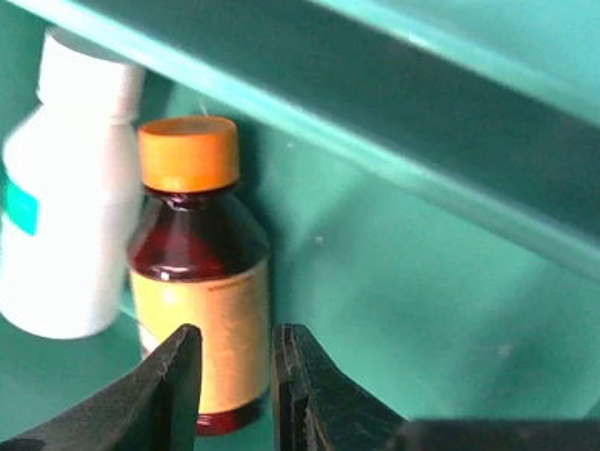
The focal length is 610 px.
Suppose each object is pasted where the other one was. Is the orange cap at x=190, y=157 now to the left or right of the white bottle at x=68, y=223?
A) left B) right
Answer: A
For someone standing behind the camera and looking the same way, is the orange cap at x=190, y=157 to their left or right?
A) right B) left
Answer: B
